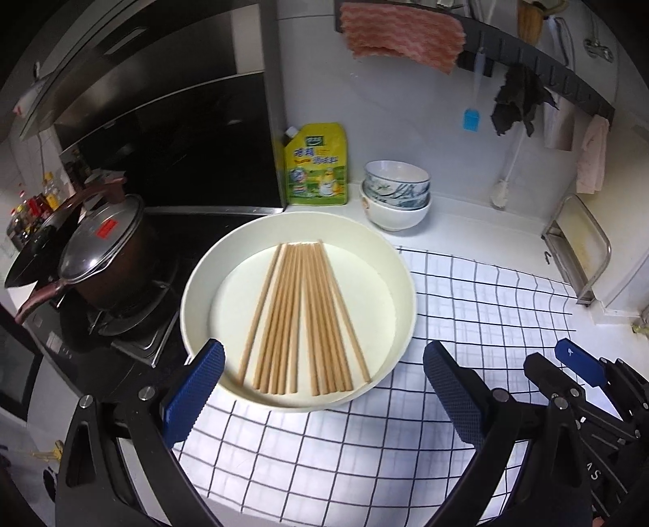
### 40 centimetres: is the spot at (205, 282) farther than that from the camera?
No.

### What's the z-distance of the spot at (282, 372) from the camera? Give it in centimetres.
27.2 centimetres.

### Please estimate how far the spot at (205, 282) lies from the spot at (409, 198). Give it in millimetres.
338 millimetres.

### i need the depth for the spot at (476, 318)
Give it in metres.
0.337 metres.

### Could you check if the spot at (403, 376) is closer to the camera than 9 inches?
No.

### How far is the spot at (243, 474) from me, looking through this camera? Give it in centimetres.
20.9 centimetres.

